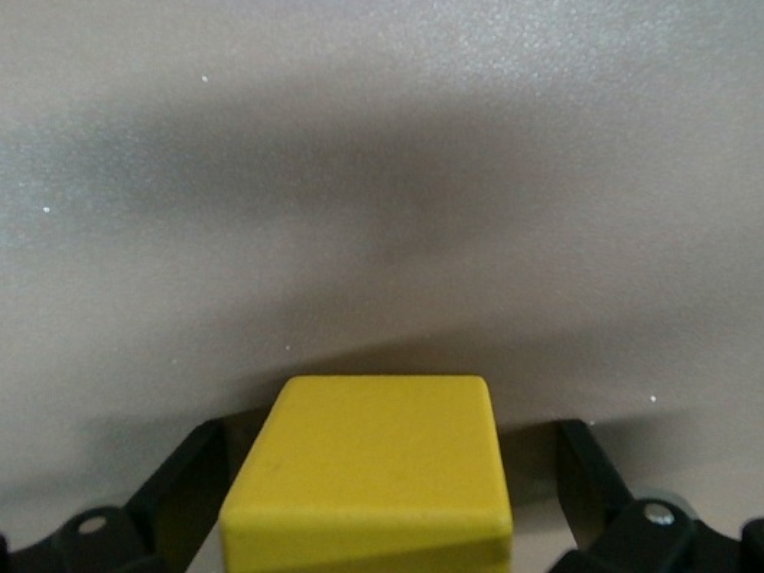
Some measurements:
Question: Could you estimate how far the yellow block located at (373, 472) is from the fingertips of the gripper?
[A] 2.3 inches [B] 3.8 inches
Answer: A

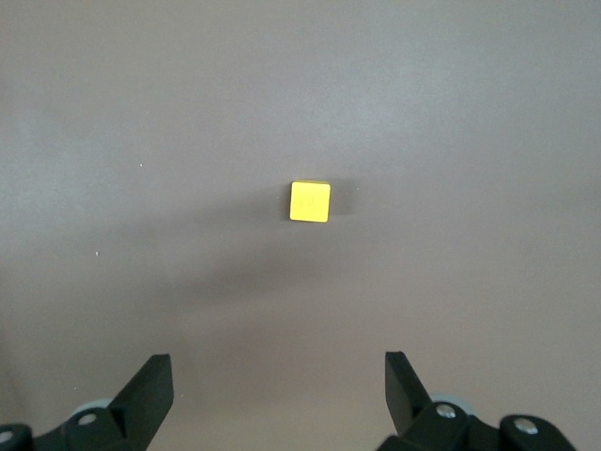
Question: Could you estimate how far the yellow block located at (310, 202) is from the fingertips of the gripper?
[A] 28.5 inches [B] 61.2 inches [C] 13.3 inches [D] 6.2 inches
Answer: C

